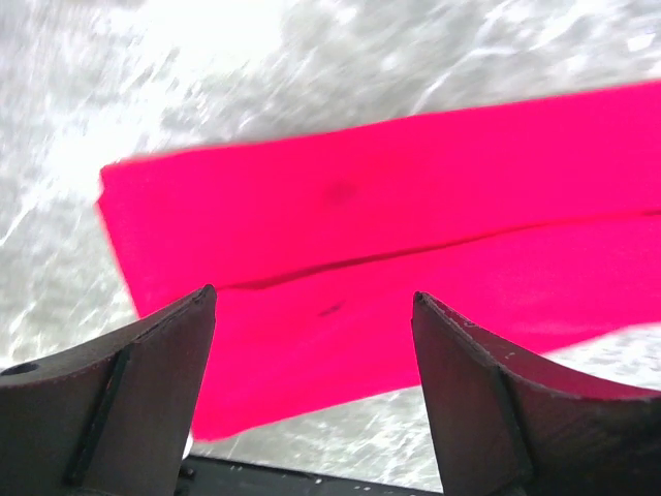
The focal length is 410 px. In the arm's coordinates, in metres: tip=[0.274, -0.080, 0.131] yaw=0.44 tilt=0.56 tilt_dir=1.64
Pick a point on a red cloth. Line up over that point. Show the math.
Red cloth: pixel (514, 211)
Where the gripper would land: (278, 209)
Gap right in the picture ≈ 0.170 m
Gap up in the picture ≈ -0.007 m
Picture right, in the arm's axes = (cos(yaw), sin(yaw)) = (cos(0.44), sin(0.44)) = (0.905, 0.426)
Picture up, in the arm's axes = (-sin(yaw), cos(yaw)) = (-0.426, 0.905)
Move = gap right × picture right + gap up × picture up = 0.170 × (0.905, 0.426) + (-0.007) × (-0.426, 0.905) = (0.157, 0.066) m
Goal = tip + move = (0.274, -0.080) + (0.157, 0.066) = (0.431, -0.014) m
Length of the move = √(0.157² + 0.066²) = 0.170 m
Lined up before moving (within 0.02 m)? 0.170 ≥ 0.02, so no
